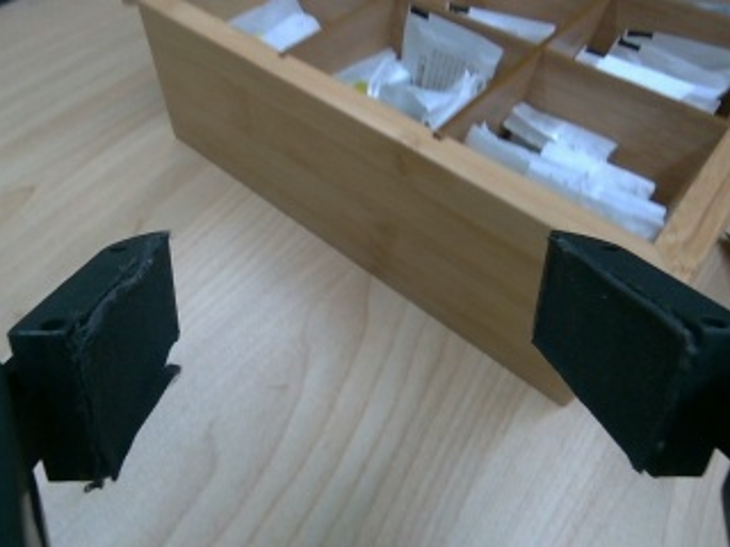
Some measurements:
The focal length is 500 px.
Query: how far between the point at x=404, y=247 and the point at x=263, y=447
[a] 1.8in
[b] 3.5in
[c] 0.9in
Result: [b]
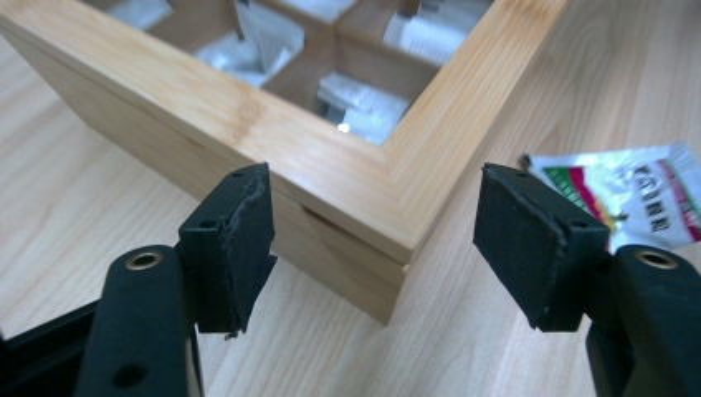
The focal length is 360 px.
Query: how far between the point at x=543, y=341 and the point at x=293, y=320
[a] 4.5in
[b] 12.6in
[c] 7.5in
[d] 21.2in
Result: [a]
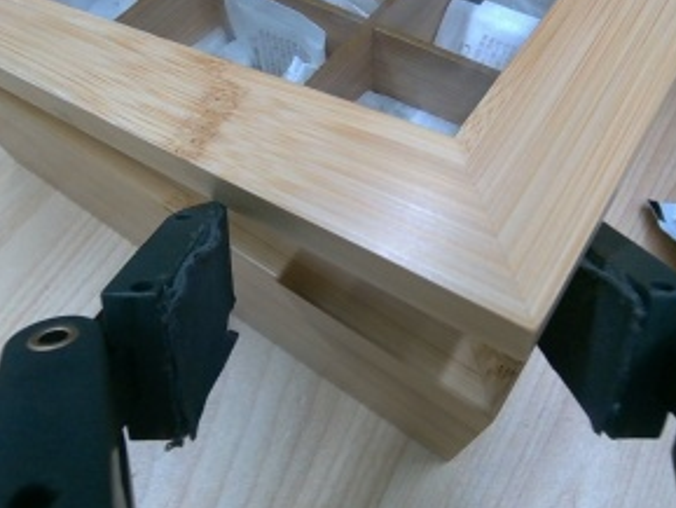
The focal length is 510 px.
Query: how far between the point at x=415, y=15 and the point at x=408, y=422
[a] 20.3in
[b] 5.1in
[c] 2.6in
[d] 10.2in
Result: [b]
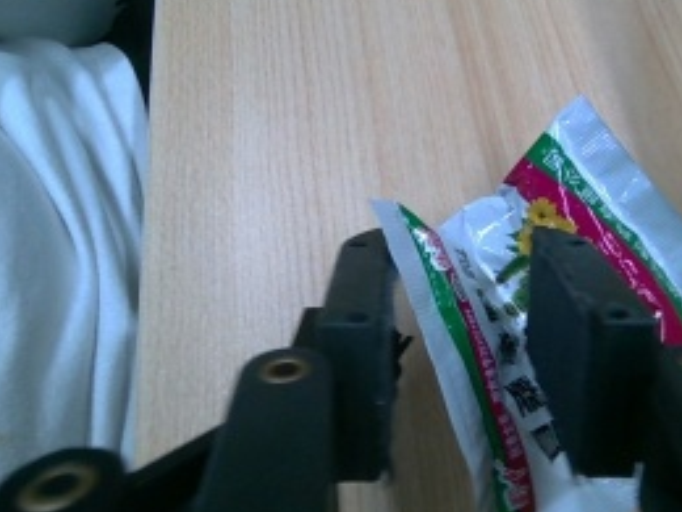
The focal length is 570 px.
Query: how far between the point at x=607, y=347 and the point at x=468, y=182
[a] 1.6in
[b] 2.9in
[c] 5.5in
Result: [b]
